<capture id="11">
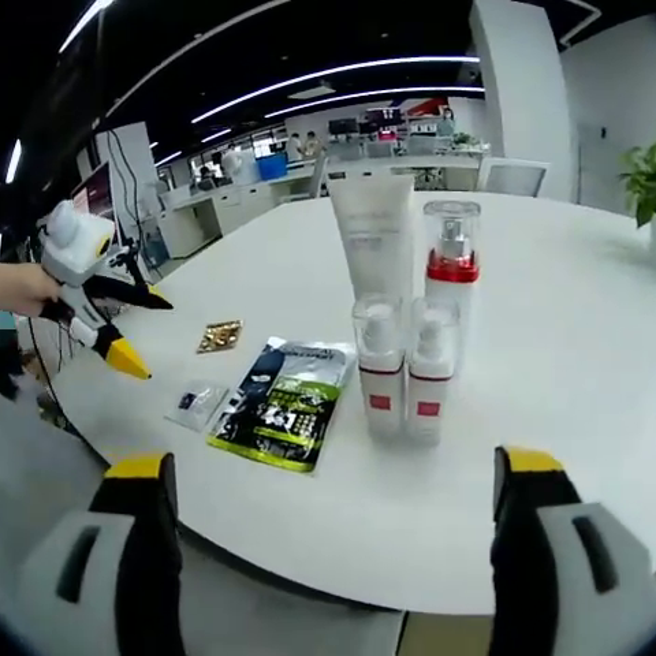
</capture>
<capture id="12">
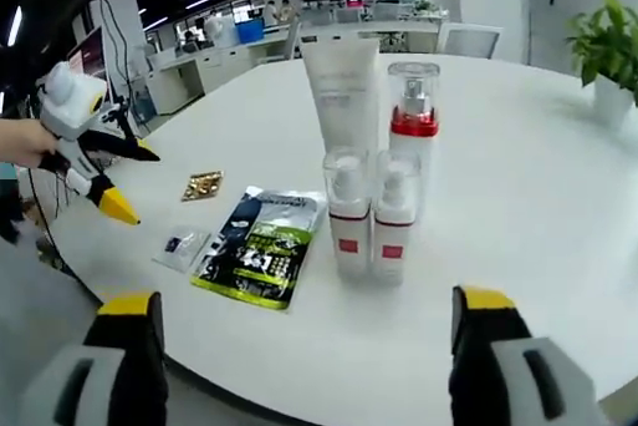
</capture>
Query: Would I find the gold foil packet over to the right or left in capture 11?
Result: left
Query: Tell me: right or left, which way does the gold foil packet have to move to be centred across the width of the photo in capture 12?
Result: right
